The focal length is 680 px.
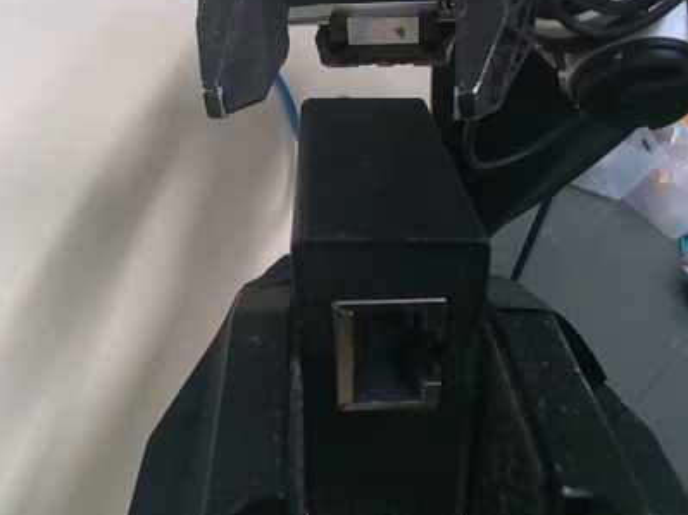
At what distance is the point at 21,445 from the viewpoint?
0.174 m

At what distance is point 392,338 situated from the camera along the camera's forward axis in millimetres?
76

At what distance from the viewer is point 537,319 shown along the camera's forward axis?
78 millimetres

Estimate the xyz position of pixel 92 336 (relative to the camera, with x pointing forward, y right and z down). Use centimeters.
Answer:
(20.7, -7.7, 2.4)

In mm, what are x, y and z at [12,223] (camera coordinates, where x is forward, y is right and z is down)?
(221, -110, -11)

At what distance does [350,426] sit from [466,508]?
0.060 feet

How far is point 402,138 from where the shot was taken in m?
0.100

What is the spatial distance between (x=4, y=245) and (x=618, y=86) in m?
0.284

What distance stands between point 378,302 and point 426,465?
0.071 ft

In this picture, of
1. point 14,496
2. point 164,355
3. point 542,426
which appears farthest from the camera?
point 164,355

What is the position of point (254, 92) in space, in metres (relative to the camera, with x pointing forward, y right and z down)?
(0.144, -0.019, -0.035)

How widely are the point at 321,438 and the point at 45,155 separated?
0.698 feet

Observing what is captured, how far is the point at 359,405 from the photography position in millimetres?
79

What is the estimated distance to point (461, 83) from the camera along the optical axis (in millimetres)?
116

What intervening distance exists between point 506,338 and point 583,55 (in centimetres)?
30.1

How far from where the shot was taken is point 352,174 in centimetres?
8.8

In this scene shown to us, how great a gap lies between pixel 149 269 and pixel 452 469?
17.7cm

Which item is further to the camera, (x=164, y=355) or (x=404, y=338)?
(x=164, y=355)

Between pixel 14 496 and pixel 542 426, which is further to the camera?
pixel 14 496

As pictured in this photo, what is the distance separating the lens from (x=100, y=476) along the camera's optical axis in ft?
0.585

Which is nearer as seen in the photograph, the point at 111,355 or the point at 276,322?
the point at 276,322

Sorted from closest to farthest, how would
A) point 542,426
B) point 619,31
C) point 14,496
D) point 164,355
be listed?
point 542,426 < point 14,496 < point 164,355 < point 619,31

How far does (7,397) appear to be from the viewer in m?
0.180
